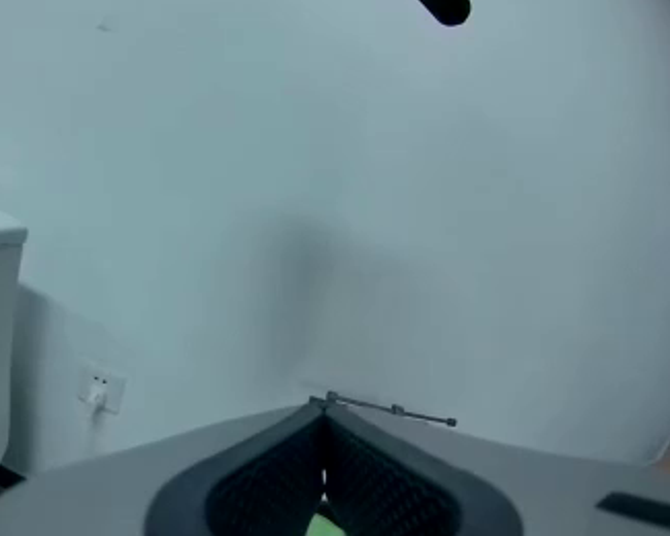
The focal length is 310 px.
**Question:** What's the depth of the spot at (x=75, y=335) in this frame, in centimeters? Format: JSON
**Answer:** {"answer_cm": 44.2}

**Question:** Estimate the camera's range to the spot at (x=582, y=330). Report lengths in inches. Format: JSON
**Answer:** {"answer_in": 27.8}

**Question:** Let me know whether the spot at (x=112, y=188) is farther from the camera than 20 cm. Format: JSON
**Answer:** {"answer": true}

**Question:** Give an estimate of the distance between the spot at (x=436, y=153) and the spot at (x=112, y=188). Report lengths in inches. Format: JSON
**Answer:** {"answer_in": 22.0}

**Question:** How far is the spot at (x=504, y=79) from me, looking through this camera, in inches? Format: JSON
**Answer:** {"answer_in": 21.2}

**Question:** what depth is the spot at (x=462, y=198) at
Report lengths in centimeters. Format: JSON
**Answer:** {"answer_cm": 55.6}

